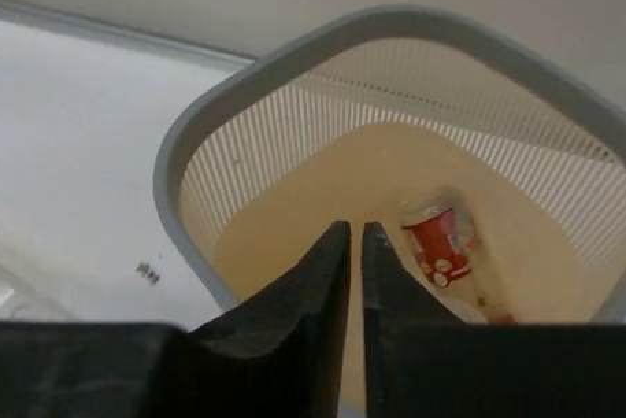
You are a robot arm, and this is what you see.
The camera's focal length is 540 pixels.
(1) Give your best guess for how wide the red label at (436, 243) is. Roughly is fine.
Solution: 0.04 m
